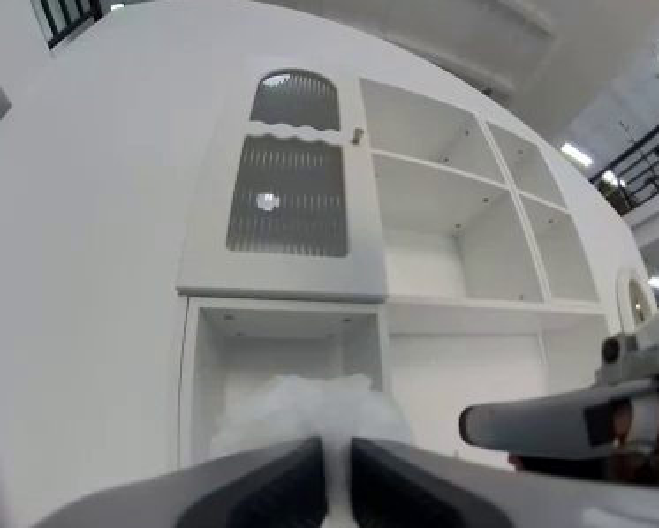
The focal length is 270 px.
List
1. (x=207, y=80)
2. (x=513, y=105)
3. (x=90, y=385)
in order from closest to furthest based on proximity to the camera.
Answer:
(x=90, y=385) < (x=207, y=80) < (x=513, y=105)

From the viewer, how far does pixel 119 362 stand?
0.468 meters

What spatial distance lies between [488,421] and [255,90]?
68.8cm

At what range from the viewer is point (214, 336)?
42.9cm

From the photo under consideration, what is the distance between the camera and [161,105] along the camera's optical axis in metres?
0.824

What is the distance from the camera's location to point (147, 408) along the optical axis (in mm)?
440

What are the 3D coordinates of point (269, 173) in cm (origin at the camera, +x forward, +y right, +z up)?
(44.8, -10.1, 15.6)

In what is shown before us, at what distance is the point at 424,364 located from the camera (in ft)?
2.029

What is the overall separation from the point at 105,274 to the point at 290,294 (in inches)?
20.87

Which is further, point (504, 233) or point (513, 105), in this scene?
point (513, 105)

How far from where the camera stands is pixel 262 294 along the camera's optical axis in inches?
14.07

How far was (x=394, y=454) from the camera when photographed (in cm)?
7.8

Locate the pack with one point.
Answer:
[301,408]

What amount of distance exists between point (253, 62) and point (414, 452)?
82.4 centimetres

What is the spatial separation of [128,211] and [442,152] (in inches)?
39.94

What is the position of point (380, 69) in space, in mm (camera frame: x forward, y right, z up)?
(1250, 259, 1014)

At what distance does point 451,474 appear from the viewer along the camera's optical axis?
56 mm

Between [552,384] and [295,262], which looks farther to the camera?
[552,384]
